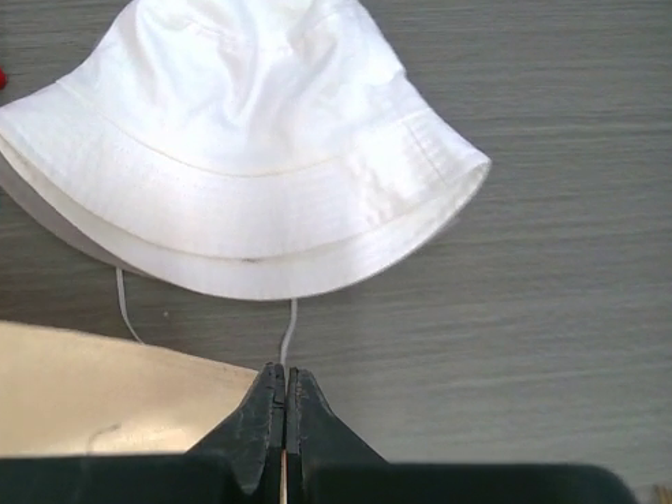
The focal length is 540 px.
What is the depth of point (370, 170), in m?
0.326
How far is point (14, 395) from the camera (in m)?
0.225
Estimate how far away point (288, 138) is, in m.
0.330
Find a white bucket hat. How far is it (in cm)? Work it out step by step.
Location: (230, 144)
Edge pixels: (106, 261), (379, 30)
Apparent span = sqrt((379 - 106)^2 + (261 - 30)^2) = 358 px
Actual span ≈ 22.2 cm
Distance = focal length * actual span / apparent span = 540 * 22.2 / 358 = 33.5 cm
